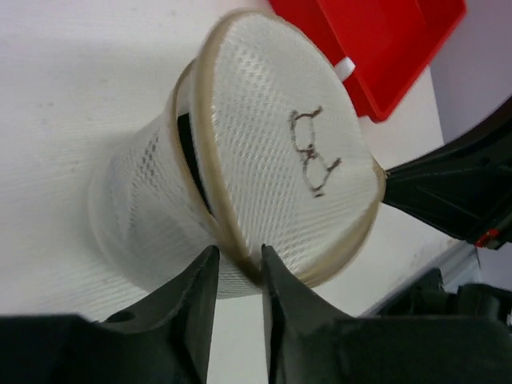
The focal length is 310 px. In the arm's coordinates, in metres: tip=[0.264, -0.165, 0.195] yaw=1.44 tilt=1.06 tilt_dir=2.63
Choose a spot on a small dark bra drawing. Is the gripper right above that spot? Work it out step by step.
Small dark bra drawing: pixel (308, 154)
Spot straight below the gripper: (243, 246)
Offset right in the image ≈ 0.043 m
Offset up in the image ≈ 0.051 m
Image right, in the arm's axes = (cos(yaw), sin(yaw)) = (cos(1.44), sin(1.44)) = (0.130, 0.991)
Image up, in the arm's axes = (-sin(yaw), cos(yaw)) = (-0.991, 0.130)
Move = offset right · image right + offset up · image up = 0.043 · (0.130, 0.991) + 0.051 · (-0.991, 0.130) = (-0.045, 0.049) m
Goal = tip + move = (0.264, -0.165) + (-0.045, 0.049) = (0.219, -0.116) m
Distance to move = √((-0.045)² + 0.049²) = 0.067 m
Lined up (within 0.02 m)? 0.067 ≥ 0.02, so no
